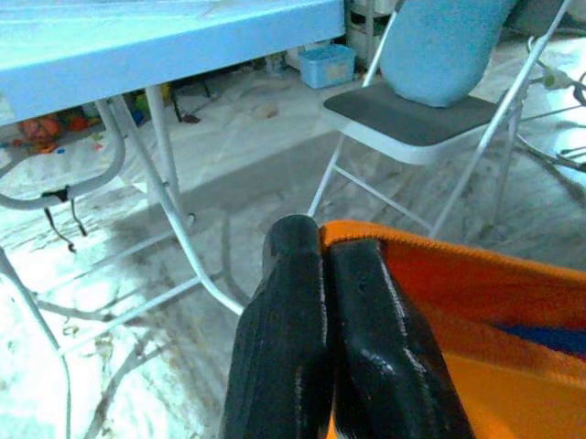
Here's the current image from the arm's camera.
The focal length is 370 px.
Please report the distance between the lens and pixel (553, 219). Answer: 45.7in
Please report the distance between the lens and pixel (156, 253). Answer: 46.0in
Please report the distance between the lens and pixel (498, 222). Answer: 45.9in
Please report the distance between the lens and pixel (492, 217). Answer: 45.3in
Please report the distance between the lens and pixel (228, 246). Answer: 46.1in
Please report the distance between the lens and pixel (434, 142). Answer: 31.0in
